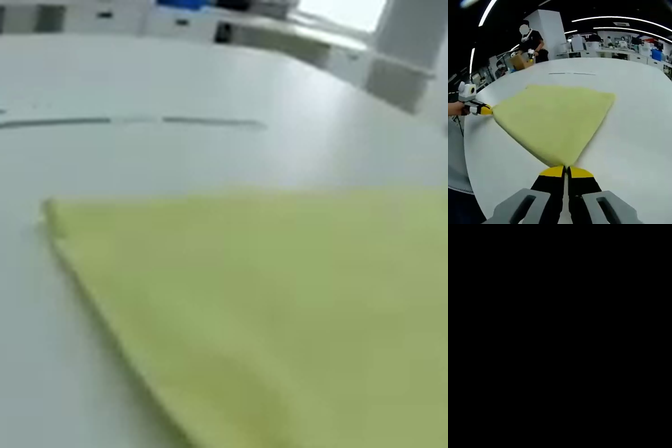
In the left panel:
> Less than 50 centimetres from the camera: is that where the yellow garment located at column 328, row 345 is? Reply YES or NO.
YES
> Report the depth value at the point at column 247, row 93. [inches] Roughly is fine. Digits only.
25
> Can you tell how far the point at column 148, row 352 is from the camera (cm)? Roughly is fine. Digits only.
17
